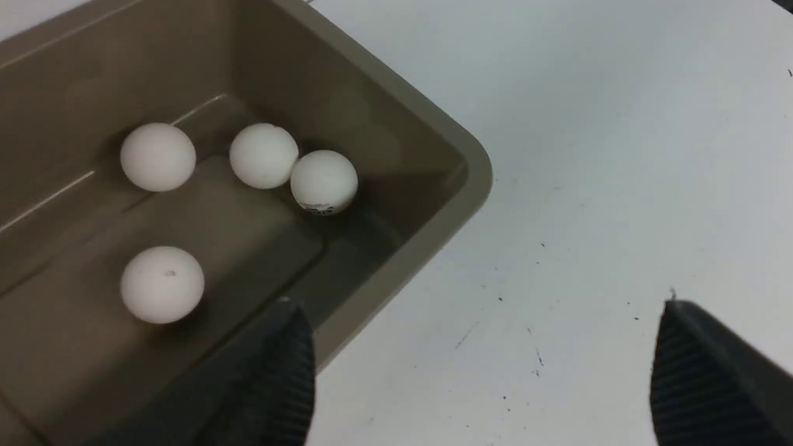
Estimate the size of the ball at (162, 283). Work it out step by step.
Real size: about 3.9 cm
Edge pixels: (162, 246), (162, 323)
Size in the image = 323 - 246 = 77 px
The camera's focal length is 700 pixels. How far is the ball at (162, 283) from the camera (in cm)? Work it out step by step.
Depth = focal length * real size / size in the image = 700 * 3.9 / 77 = 35.5 cm
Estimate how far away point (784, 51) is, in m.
0.657
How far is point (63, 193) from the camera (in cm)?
41.8
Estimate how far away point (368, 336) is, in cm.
41.1
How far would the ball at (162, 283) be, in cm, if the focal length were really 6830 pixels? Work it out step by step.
Depth = focal length * real size / size in the image = 6830 * 3.9 / 77 = 345.9 cm
